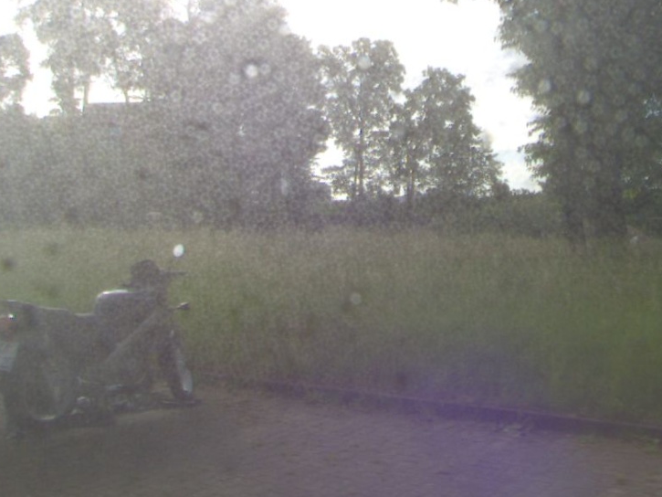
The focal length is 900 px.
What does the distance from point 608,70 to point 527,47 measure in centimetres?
855

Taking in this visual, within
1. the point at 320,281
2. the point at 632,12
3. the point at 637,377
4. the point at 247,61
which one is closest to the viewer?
the point at 637,377

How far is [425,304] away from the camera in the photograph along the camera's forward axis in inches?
347

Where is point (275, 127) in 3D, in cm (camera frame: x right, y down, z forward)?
(-361, -750, 5729)

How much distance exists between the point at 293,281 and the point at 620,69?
14404 millimetres

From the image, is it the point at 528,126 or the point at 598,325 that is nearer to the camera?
the point at 598,325

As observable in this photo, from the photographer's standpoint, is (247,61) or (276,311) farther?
(247,61)

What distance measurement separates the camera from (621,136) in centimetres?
2224

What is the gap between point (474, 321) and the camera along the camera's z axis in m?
8.19

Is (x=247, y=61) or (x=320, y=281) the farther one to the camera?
(x=247, y=61)

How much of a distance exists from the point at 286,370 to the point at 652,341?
10.4ft

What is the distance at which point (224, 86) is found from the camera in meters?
57.6

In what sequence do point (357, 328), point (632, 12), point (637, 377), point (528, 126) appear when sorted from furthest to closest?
1. point (528, 126)
2. point (632, 12)
3. point (357, 328)
4. point (637, 377)

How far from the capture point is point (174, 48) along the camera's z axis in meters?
59.2

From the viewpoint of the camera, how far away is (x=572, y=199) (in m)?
21.9

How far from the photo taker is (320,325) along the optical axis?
8.66 m

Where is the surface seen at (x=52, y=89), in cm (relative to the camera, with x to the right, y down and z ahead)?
(-1856, -1025, 5929)

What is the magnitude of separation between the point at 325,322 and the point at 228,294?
55.3 inches

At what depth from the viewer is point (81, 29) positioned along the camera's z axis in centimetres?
5046

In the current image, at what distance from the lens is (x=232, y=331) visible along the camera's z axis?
918cm

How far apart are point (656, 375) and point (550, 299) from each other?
1.40 metres

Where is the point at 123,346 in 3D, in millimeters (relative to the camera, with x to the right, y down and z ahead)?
(-1589, 720, 6894)

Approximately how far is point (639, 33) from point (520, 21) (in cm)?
557
